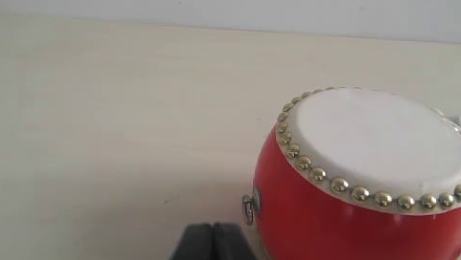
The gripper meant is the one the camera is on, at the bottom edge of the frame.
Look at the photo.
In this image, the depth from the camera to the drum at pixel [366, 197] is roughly 0.235 m.
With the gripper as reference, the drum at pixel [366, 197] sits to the right.
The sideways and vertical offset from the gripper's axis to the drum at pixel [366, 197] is 0.078 m to the right and 0.041 m down.
